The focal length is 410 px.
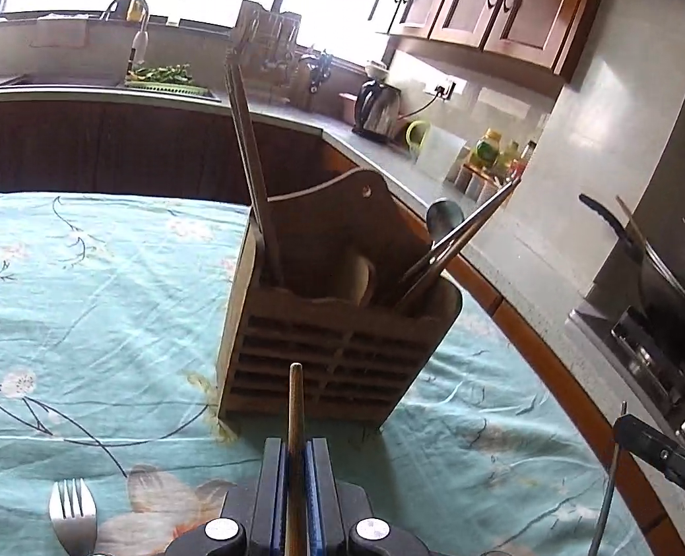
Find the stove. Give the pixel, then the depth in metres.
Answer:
(645, 355), 0.626 metres

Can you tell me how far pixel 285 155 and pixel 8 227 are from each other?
3.357 ft

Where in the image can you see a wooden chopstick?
(293, 555)

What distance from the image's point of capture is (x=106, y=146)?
1.050 meters

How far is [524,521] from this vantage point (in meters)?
0.286

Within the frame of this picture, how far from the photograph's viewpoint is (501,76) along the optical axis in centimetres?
128.5

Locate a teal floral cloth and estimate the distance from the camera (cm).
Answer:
[39, 318], 27.5 cm

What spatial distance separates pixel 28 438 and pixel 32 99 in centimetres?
115.2

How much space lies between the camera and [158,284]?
0.373 metres

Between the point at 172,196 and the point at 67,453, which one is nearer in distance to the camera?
the point at 67,453

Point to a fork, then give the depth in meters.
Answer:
(72, 512), 0.157 meters

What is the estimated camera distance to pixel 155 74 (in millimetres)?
1151

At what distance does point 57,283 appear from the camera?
318 millimetres

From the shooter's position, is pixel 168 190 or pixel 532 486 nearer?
pixel 532 486

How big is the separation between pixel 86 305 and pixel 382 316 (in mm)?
258

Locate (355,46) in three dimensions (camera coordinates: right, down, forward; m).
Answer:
(0.097, -1.197, 1.848)

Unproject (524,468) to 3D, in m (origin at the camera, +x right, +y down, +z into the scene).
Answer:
(0.188, 0.180, 0.346)

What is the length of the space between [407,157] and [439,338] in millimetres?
1223

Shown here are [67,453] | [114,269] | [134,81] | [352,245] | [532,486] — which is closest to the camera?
[67,453]

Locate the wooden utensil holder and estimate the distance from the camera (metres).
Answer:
[336,345], 0.261 metres

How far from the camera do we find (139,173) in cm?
114.7

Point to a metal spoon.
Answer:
[445, 219]

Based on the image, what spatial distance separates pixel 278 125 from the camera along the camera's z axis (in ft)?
4.077
